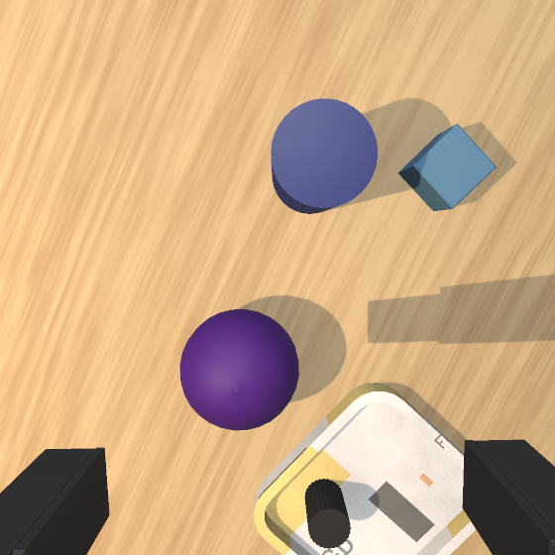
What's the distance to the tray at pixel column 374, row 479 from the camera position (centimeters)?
24.8 cm
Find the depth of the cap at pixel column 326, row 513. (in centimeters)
22.1 cm
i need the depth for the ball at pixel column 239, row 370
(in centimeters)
18.7 cm
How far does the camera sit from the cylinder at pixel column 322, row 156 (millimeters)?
168 mm
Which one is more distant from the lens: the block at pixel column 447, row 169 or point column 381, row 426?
point column 381, row 426
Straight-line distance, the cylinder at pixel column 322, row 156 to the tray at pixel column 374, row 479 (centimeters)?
18.1 cm
